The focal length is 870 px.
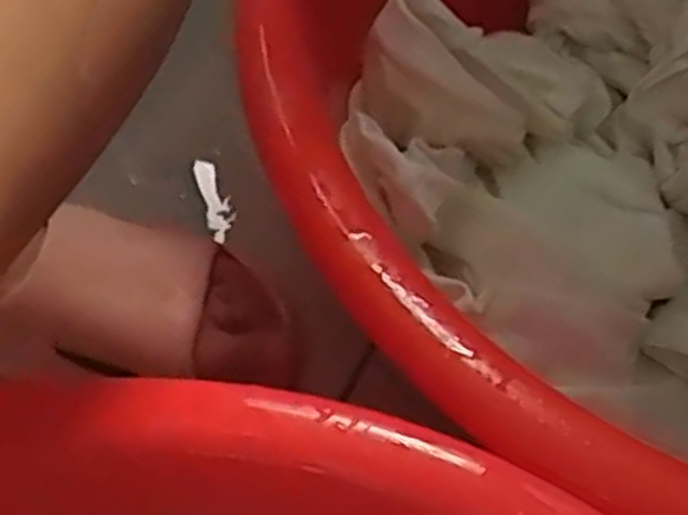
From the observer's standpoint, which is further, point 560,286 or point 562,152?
point 562,152

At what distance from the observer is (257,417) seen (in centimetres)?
28.2

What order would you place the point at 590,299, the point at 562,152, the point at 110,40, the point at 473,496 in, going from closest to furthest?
1. the point at 110,40
2. the point at 473,496
3. the point at 590,299
4. the point at 562,152

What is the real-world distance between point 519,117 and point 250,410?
22.2 cm

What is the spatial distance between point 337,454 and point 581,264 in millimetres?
196

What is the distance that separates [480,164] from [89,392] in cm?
25.1

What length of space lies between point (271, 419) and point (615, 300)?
19.7 centimetres

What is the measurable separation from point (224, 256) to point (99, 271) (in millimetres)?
65

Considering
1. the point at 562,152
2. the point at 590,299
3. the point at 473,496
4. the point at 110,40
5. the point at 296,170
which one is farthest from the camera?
the point at 562,152

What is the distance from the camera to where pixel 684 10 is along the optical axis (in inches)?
19.36

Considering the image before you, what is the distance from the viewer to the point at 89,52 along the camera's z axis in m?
0.22

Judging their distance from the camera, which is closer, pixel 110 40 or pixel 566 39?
pixel 110 40

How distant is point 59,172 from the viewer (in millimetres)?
216

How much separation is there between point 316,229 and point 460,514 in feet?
0.40

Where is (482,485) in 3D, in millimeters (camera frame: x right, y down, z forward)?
(44, 73, 271)

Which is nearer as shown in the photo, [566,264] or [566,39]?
[566,264]

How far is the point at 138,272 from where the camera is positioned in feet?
1.49

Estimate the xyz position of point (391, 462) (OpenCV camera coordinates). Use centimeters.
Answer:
(1.5, 6.6, 27.6)

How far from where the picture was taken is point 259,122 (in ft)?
1.19

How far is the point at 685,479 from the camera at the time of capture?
269 mm

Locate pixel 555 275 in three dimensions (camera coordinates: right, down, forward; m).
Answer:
(0.101, 0.008, 0.409)

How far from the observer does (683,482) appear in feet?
0.88

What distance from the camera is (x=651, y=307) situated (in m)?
0.44
